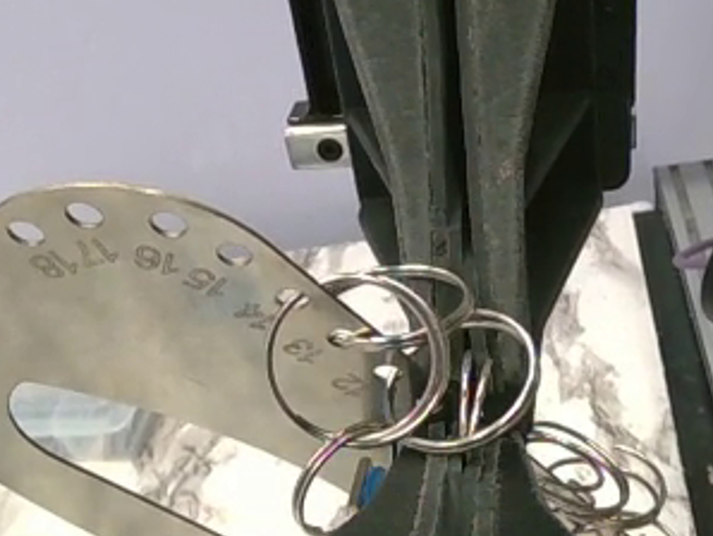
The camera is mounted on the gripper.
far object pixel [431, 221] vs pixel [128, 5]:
pixel [128, 5]
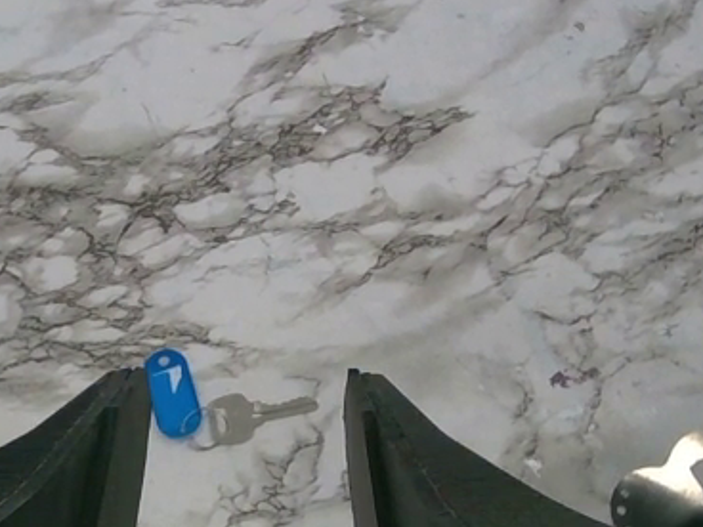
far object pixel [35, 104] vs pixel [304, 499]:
pixel [35, 104]
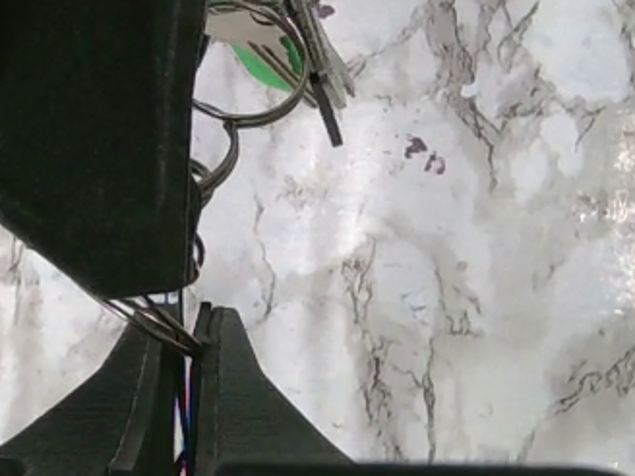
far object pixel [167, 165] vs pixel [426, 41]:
pixel [426, 41]
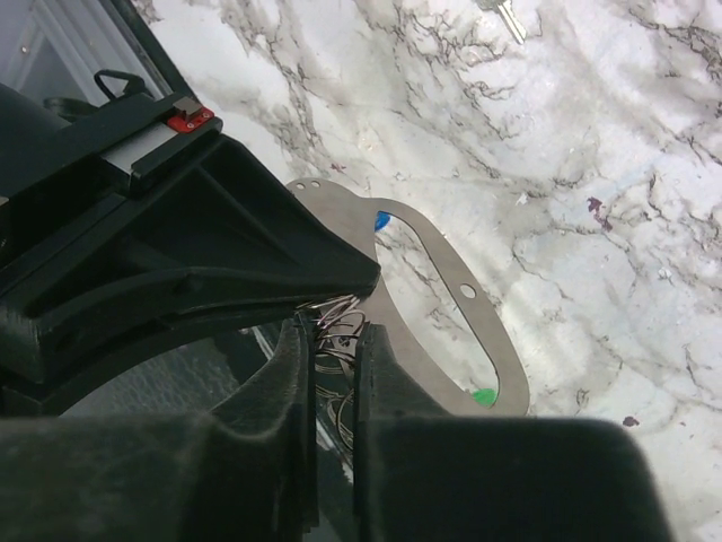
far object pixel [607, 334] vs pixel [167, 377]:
pixel [167, 377]
